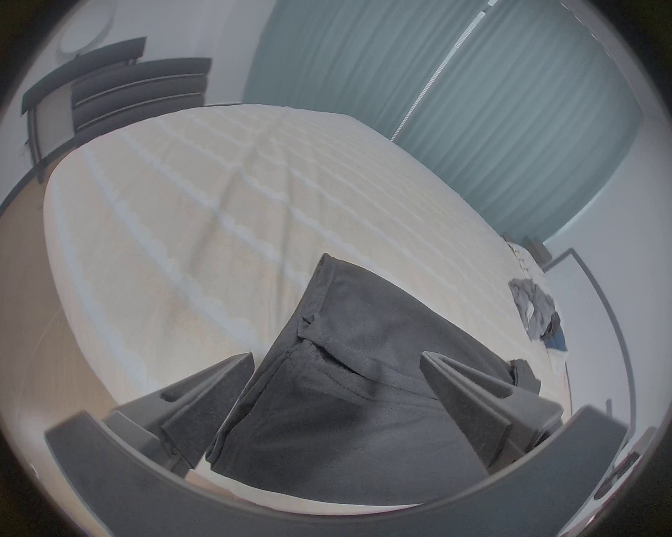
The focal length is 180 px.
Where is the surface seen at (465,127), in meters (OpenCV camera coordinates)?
(0.942, -1.020, 0.916)

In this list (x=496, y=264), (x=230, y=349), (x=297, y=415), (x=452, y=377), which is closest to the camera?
(x=452, y=377)

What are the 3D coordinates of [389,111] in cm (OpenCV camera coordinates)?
(41.9, -120.4, 109.1)

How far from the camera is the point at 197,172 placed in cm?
19.1

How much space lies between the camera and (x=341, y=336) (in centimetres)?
15.2

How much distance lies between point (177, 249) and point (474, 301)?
0.468 m

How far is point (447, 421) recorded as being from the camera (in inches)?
5.21

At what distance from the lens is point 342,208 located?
0.901ft

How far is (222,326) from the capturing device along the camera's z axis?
12.3 centimetres

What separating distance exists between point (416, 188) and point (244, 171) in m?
0.517

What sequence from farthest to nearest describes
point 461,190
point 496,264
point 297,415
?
point 461,190
point 496,264
point 297,415

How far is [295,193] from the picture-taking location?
24.8cm

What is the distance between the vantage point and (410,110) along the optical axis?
1.024m

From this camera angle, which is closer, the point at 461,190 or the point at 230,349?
the point at 230,349

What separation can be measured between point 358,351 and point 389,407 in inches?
2.23

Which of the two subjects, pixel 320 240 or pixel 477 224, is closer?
pixel 320 240

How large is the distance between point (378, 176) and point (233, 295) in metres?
0.441

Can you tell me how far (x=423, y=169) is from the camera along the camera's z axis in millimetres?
880

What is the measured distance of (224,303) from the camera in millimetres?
133

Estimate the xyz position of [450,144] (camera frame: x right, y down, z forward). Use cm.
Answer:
(86.7, -93.3, 105.1)

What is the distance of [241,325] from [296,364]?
5.3 cm

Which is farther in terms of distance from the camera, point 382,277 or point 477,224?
point 477,224

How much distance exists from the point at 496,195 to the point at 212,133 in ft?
5.847
